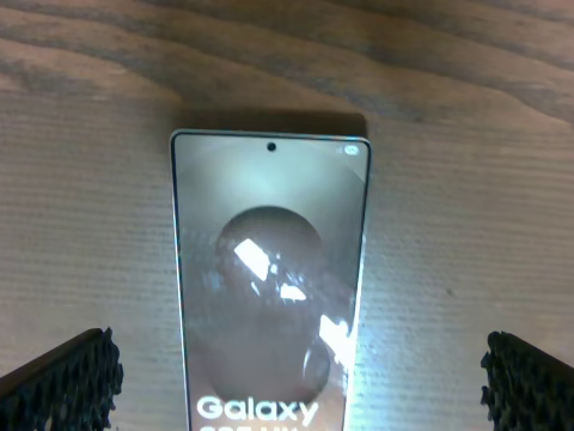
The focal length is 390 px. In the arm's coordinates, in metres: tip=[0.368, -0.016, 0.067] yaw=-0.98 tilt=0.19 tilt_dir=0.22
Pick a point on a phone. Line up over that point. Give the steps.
Phone: pixel (272, 187)
Going straight down, the gripper lands at: (296, 252)
Offset right in the image ≈ -0.009 m
Offset up in the image ≈ 0.028 m
Image right, in the arm's axes = (cos(yaw), sin(yaw)) = (cos(-0.98), sin(-0.98)) = (0.557, -0.830)
Image up, in the arm's axes = (-sin(yaw), cos(yaw)) = (0.830, 0.557)
Move = offset right · image right + offset up · image up = -0.009 · (0.557, -0.830) + 0.028 · (0.830, 0.557) = (0.018, 0.023) m
New position = tip + move = (0.368, -0.016) + (0.018, 0.023) = (0.386, 0.007) m
Distance to move = √(0.018² + 0.023²) = 0.029 m
Lined up before the move (within 0.02 m)? 0.029 ≥ 0.02, so no
